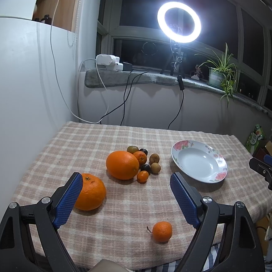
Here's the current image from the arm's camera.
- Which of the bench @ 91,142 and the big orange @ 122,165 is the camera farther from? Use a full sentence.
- Between the big orange @ 122,165 and the bench @ 91,142, the one that lies farther from the camera is the bench.
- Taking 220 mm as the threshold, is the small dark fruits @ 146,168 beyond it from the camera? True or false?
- True.
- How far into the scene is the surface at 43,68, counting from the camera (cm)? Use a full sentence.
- In camera coordinates, the surface at 43,68 has a depth of 26.9 cm.
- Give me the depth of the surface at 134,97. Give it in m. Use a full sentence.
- The depth of the surface at 134,97 is 0.590 m.
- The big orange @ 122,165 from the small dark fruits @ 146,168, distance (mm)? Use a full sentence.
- The distance of the big orange @ 122,165 from the small dark fruits @ 146,168 is about 68 mm.
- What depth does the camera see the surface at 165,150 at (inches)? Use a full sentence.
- The surface at 165,150 appears at a camera distance of 15.4 in.
